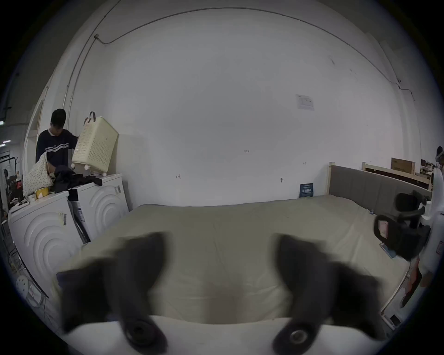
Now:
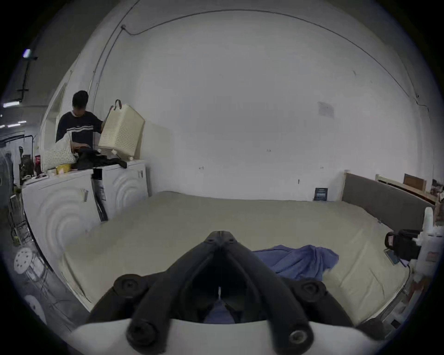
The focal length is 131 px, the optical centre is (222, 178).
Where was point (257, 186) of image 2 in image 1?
[238, 190]
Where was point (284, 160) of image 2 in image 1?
[264, 159]
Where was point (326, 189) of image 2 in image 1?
[311, 184]
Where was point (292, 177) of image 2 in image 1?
[274, 176]
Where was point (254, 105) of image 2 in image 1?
[228, 105]
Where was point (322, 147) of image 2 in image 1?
[304, 142]
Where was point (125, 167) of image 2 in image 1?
[100, 184]
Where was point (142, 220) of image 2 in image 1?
[121, 239]
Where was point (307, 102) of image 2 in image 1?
[284, 97]
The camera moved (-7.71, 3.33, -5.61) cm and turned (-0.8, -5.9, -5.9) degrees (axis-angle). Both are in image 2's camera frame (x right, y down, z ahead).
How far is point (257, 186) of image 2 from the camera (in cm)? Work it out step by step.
Same point in image 1: (238, 190)
Lens distortion: small
Corrected for the turn = (238, 190) rotated by (0.8, 5.9, 5.9) degrees = (251, 191)
Parallax in x = 251 - 257 = -6 px, too small to triangulate
Depth by eye ≈ 122.6 cm
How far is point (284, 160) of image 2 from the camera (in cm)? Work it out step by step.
Same point in image 1: (264, 159)
Lens distortion: too large to triangulate
Depth by eye ≈ 114.9 cm
